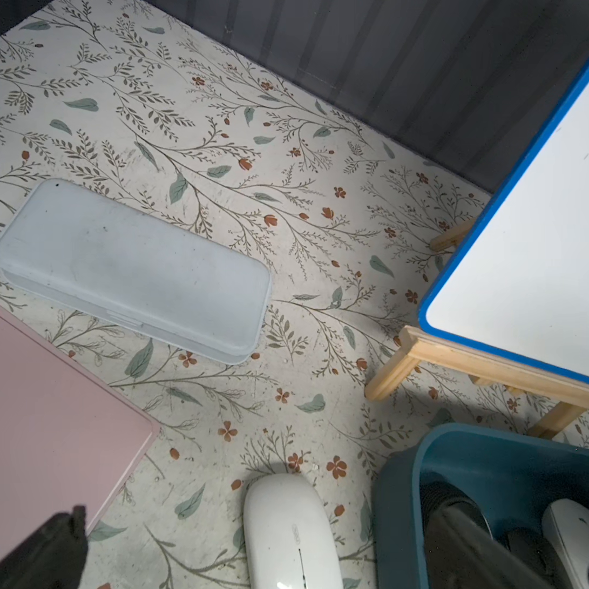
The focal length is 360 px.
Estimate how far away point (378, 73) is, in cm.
49.1
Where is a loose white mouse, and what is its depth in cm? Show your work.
Pixel: (294, 565)
Endpoints: (248, 568), (338, 557)
Span in the image = √((338 - 248)² + (568 - 557)²) = 91 px
Actual span ≈ 5.8 cm
Distance = focal length · actual span / span in the image = 360 · 5.8 / 91 = 22.9 cm
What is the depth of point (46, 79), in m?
0.373
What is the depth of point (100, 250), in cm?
27.8
